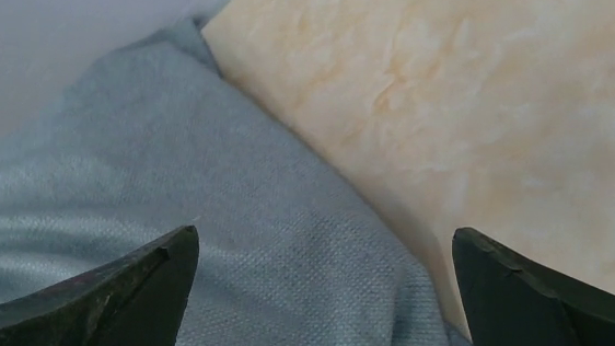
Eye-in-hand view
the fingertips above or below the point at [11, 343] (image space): Above.
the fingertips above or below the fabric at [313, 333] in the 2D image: Above.
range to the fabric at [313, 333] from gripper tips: 87 millimeters.
